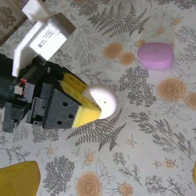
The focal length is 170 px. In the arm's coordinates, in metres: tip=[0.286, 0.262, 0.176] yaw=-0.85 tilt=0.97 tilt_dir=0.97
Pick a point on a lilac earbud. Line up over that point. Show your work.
Lilac earbud: at (155, 55)
Spot straight below the gripper: (157, 183)
Error right in the image: about 0.024 m
Error up in the image: about 0.182 m
Image right, in the arm's axes = (cos(yaw), sin(yaw)) = (cos(-0.85), sin(-0.85)) = (0.660, -0.751)
Image up, in the arm's axes = (-sin(yaw), cos(yaw)) = (0.751, 0.660)
Move = error right * image right + error up * image up = 0.024 * (0.660, -0.751) + 0.182 * (0.751, 0.660) = (0.153, 0.102) m
Target = tip + move = (0.286, 0.262) + (0.153, 0.102) = (0.439, 0.364) m
Distance to move = sqrt(0.153^2 + 0.102^2) = 0.184 m
Already lined up (within 0.02 m)? 0.184 >= 0.02, so no
